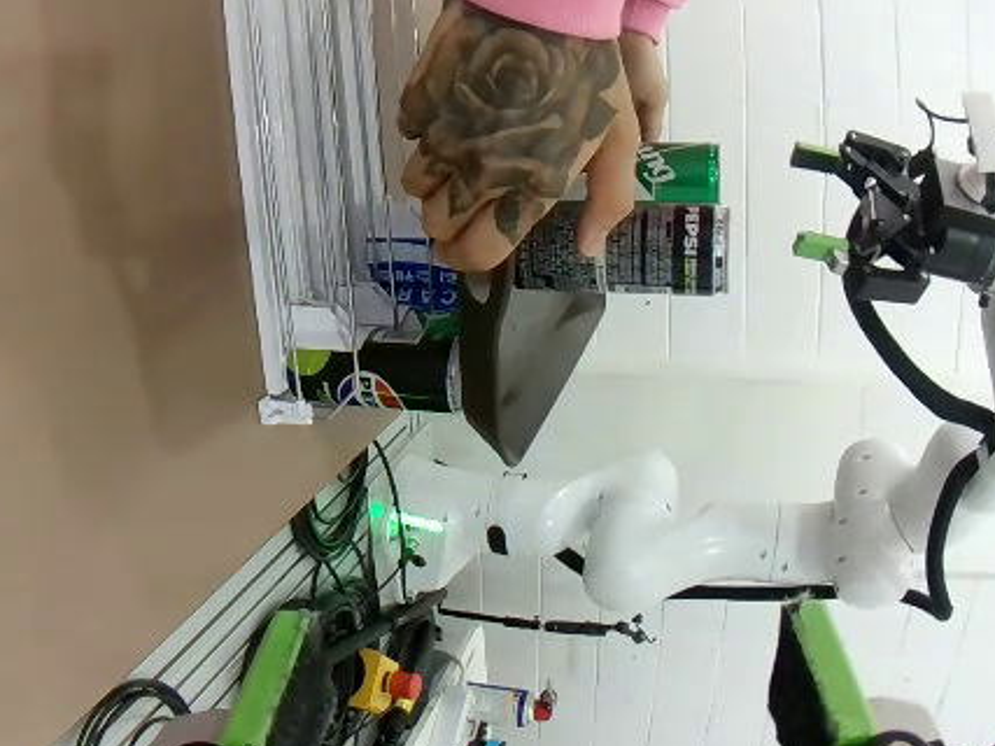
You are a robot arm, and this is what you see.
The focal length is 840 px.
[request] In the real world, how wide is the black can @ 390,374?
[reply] 4.7 centimeters
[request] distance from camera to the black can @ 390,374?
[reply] 56.9 centimeters
